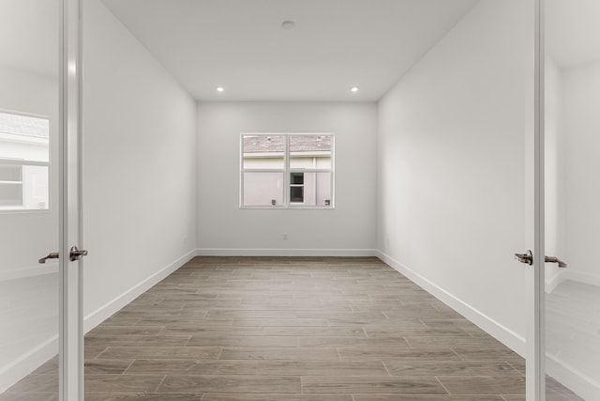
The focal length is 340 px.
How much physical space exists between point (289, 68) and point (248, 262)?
10.3ft

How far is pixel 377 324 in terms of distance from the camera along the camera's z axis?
2992 mm

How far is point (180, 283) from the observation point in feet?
14.3

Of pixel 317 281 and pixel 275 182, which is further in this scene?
pixel 275 182

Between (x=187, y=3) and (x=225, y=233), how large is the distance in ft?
13.2

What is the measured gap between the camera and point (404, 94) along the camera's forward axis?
15.9 ft

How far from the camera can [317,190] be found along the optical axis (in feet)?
21.4

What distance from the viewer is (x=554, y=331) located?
1257 mm

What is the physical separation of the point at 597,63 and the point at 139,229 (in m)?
3.93

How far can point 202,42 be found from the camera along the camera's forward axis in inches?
152

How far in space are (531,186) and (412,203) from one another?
10.8 ft

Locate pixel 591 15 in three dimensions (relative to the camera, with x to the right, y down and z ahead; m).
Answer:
(0.98, -0.62, 1.14)

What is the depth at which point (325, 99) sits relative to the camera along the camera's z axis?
6.08 metres

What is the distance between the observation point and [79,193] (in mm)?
1441

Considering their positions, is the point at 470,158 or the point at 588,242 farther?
the point at 470,158

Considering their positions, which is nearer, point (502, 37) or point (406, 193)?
point (502, 37)

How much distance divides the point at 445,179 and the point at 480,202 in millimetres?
687

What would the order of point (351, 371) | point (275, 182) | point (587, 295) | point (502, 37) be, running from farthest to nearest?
point (275, 182), point (502, 37), point (351, 371), point (587, 295)

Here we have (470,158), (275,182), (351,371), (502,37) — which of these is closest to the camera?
(351,371)

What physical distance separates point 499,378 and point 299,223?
14.6ft

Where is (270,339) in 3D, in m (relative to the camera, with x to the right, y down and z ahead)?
(-0.23, 1.09, 2.66)

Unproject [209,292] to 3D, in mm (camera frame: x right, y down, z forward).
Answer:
(-1057, 1074, 3957)

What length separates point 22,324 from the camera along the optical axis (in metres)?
1.20
